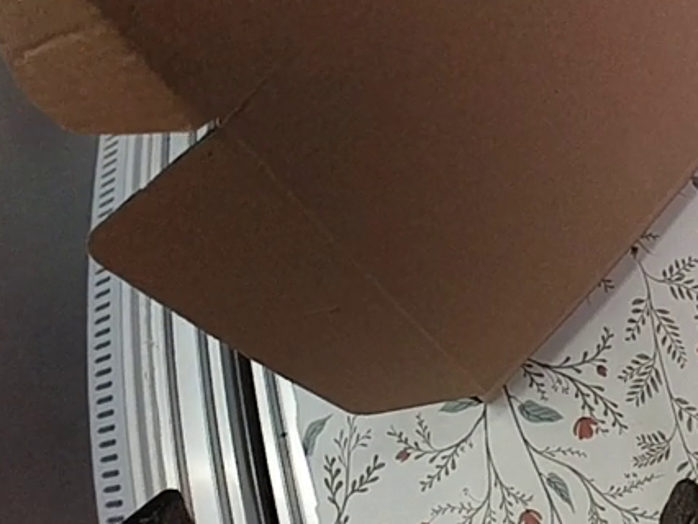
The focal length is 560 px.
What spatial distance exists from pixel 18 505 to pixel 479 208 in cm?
44.5

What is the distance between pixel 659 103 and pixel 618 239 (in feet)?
0.23

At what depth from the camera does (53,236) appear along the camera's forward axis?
482 millimetres

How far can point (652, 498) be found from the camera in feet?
0.78

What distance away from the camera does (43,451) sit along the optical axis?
1.290 feet

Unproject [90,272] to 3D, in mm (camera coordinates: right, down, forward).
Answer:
(-220, 11, 443)

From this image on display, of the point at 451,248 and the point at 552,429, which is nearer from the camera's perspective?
the point at 451,248

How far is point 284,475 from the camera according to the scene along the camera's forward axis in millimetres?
322

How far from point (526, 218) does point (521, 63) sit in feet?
0.20

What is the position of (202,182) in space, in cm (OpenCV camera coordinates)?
(-3.2, -1.7, 11.7)

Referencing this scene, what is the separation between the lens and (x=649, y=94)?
0.606 ft

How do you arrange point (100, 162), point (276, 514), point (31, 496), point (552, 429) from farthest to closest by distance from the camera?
point (100, 162), point (31, 496), point (276, 514), point (552, 429)

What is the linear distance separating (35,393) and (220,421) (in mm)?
198

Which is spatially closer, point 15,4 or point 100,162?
point 15,4

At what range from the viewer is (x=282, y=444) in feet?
1.08

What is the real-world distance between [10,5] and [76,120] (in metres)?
0.03

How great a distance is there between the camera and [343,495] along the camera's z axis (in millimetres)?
301

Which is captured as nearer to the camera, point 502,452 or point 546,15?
point 546,15

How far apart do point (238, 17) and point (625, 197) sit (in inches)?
7.48

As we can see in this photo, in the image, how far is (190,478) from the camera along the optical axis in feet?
1.11

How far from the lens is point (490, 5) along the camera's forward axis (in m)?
0.12

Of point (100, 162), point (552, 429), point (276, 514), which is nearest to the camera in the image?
point (552, 429)

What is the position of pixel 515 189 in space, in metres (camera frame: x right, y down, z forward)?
(0.052, -0.023, 0.170)
